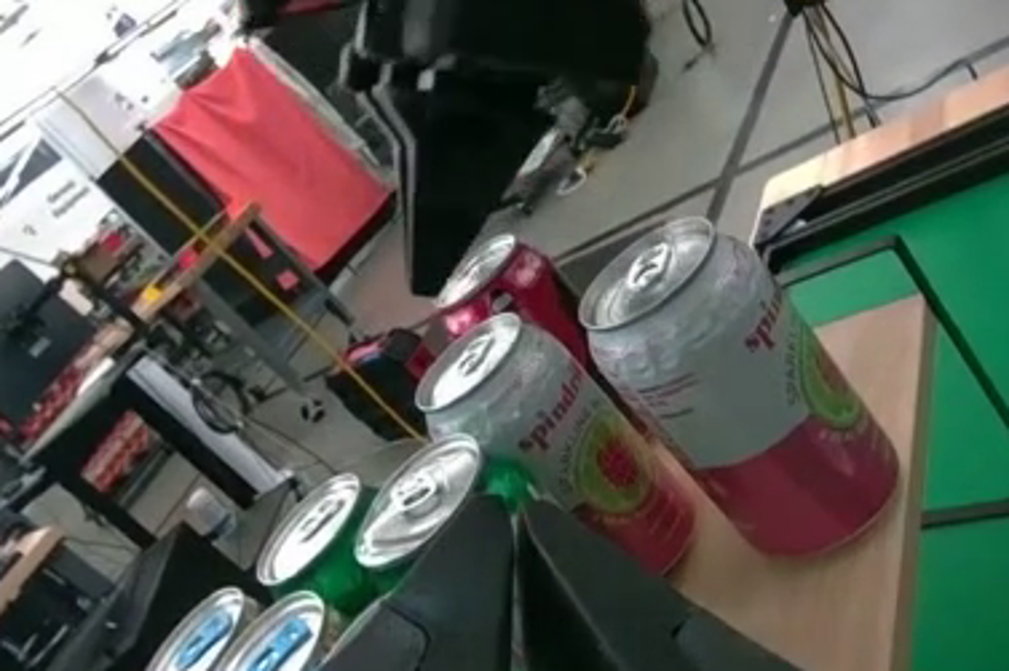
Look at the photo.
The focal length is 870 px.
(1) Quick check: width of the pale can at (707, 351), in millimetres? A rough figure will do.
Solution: 61
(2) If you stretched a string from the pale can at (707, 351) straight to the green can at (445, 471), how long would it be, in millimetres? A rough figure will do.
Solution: 92
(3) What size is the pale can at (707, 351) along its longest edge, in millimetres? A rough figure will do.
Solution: 129
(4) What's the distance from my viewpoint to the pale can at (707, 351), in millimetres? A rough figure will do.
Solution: 273
